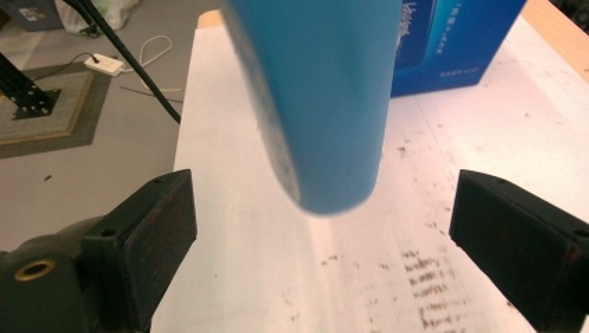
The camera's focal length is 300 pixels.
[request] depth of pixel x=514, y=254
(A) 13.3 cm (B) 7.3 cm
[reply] B
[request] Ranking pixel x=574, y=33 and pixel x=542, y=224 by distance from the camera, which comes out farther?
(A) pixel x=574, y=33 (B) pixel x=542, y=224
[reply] A
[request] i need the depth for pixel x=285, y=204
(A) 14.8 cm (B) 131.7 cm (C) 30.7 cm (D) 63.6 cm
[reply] C
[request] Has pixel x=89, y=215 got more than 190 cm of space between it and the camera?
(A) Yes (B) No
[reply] B
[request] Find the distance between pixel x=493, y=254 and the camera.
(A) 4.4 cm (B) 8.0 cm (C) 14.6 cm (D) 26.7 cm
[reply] B
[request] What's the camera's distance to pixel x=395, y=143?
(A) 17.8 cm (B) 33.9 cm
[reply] B
